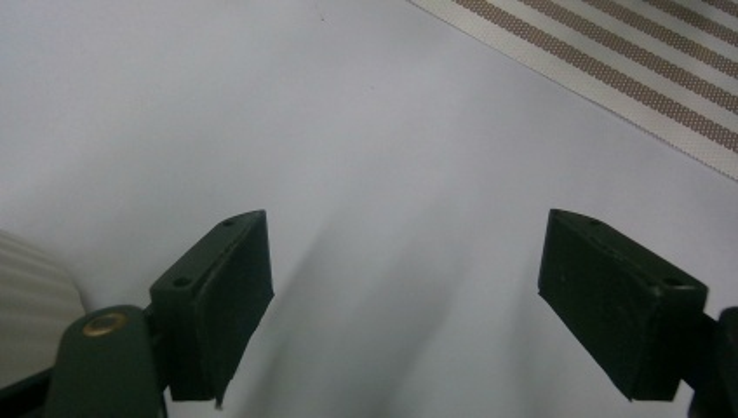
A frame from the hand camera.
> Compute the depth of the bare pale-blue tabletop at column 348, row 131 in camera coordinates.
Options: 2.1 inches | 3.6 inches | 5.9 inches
5.9 inches
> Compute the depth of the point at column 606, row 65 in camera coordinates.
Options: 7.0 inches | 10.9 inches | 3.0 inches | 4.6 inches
7.0 inches
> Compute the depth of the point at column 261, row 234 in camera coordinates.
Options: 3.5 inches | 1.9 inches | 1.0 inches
3.5 inches
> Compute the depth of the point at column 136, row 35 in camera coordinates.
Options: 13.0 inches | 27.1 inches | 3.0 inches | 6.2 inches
6.2 inches
